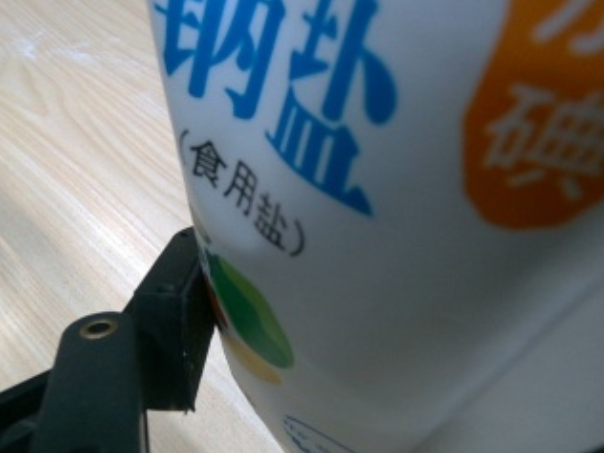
Camera-to-white salt bag at (452, 237) range? Measure in millimetres. Answer in a sentence.
The scene depth at the white salt bag at (452, 237) is 47 millimetres.
Guess how far pixel (234, 289) is from the lens. Measure in millimetres. Tell me briefly.
The depth of pixel (234, 289) is 71 millimetres.
Ranking pixel (318, 394) and pixel (136, 146) by distance from the camera, which comes out farther? Answer in a sentence.
In this photo, of pixel (318, 394) and pixel (136, 146), the more distant one is pixel (136, 146).
Report the depth value at pixel (25, 341). Measure in millimetres. Tell me briefly.
From the lens, pixel (25, 341) is about 194 millimetres away.
Can you measure pixel (25, 341) to the white salt bag at (452, 237)? Measure in millimetres. Answer in a sentence.
As the crow flies, pixel (25, 341) to the white salt bag at (452, 237) is 218 millimetres.
Compare the depth of pixel (52, 283) and pixel (272, 339). Which is farther? Answer in a sentence.
Measured from the camera, the farther of pixel (52, 283) and pixel (272, 339) is pixel (52, 283).
Distance, pixel (318, 394) to pixel (234, 289)? Measure in millimetres. Tell me briefly.
As the crow flies, pixel (318, 394) to pixel (234, 289) is 23 millimetres.
